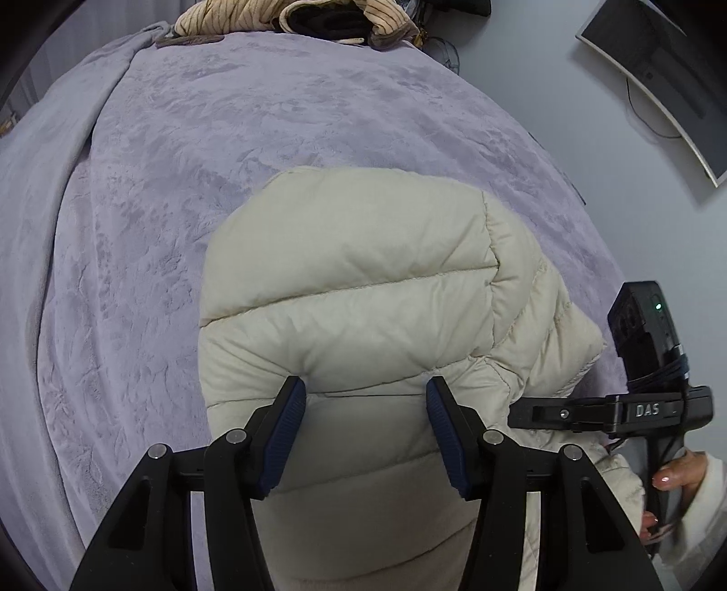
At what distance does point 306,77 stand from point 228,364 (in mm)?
404

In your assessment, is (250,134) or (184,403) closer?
(184,403)

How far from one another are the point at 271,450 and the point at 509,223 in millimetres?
149

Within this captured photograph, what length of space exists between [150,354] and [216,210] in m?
0.117

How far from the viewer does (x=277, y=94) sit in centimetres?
26.2

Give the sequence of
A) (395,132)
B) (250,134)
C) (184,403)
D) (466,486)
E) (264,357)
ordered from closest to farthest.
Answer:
(466,486)
(264,357)
(184,403)
(250,134)
(395,132)

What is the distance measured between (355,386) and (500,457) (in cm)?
7.0

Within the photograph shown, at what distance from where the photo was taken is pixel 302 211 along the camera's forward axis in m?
0.119

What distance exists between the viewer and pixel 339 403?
120 millimetres

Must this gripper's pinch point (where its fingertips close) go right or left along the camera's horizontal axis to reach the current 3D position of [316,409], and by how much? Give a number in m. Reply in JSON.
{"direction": "left", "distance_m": 0.022}

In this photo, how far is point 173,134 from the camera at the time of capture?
7.99 inches

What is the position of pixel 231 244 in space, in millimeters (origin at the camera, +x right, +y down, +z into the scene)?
(-66, -31, 123)

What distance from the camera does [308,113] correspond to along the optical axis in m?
0.251

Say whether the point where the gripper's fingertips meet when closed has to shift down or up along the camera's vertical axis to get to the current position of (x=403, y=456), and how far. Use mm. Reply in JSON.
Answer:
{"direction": "down", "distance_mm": 33}

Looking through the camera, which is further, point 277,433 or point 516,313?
point 516,313

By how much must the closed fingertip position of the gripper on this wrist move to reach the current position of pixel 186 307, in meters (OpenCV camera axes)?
(-0.122, -0.035, 0.031)

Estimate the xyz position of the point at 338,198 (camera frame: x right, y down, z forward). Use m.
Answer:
(-0.013, -0.050, 0.121)

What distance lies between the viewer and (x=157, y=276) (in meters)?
0.160

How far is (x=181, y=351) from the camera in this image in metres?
0.152

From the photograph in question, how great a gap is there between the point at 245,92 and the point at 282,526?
0.432 metres

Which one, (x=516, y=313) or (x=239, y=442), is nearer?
(x=239, y=442)

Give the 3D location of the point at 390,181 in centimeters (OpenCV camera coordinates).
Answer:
(1.2, -6.2, 12.7)

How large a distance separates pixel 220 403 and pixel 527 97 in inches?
53.91

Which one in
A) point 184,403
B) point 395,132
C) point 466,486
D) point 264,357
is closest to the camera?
point 466,486

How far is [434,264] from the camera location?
121mm

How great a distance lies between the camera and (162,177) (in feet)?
0.595

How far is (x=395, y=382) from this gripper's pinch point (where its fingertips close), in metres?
0.015
